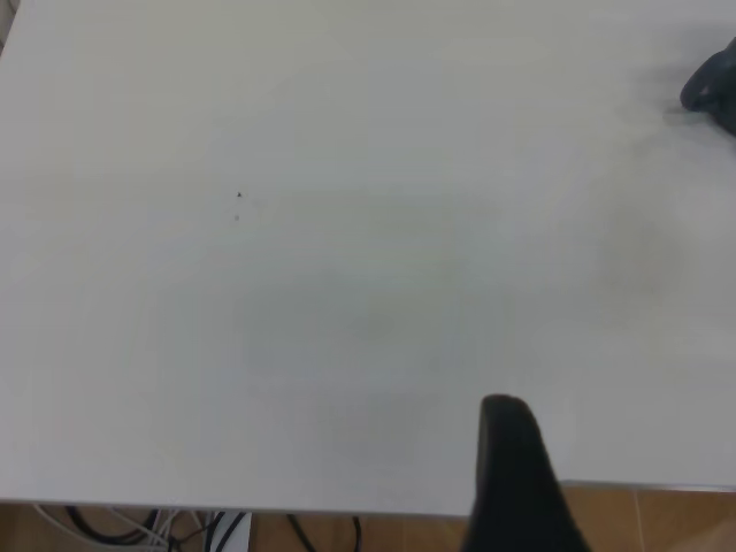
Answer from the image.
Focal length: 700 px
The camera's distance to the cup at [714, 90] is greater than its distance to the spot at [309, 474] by 9.7 centimetres.
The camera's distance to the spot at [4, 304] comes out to 52.0 centimetres.
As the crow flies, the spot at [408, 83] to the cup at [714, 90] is 24.7 centimetres.
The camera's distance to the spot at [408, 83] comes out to 61.5 centimetres.
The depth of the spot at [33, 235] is 54.5 centimetres.
